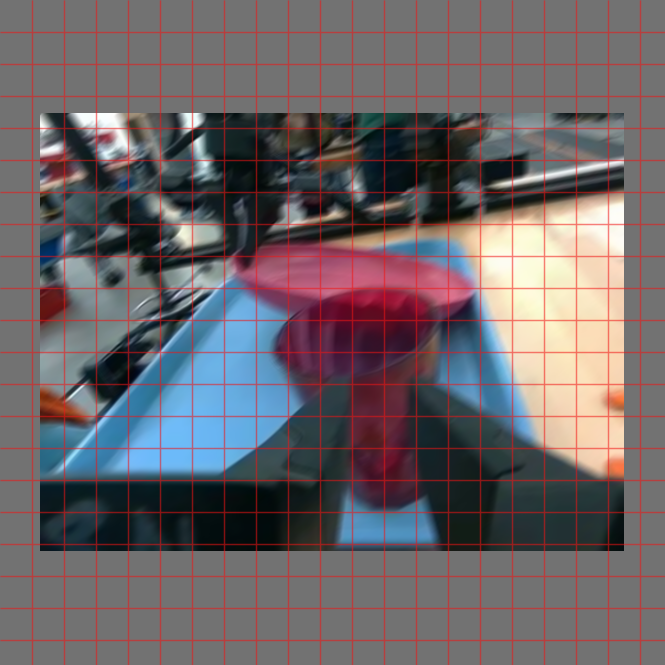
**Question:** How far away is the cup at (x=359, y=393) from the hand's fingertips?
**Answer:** around 7.3 centimetres

